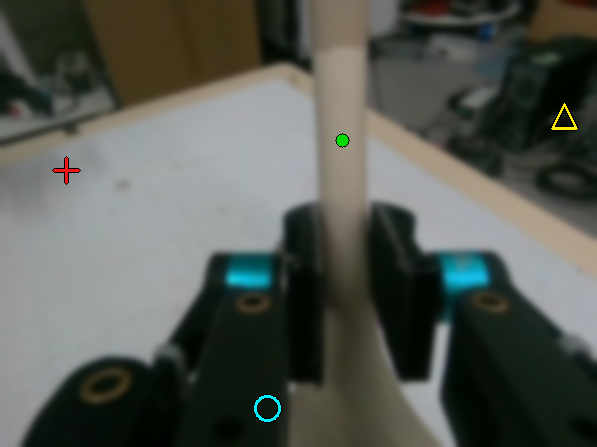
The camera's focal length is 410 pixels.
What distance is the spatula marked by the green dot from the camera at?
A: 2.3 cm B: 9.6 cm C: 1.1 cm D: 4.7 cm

B: 9.6 cm

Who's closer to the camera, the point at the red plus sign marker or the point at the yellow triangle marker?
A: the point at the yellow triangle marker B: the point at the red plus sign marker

B: the point at the red plus sign marker

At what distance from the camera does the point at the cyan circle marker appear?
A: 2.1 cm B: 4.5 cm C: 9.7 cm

B: 4.5 cm

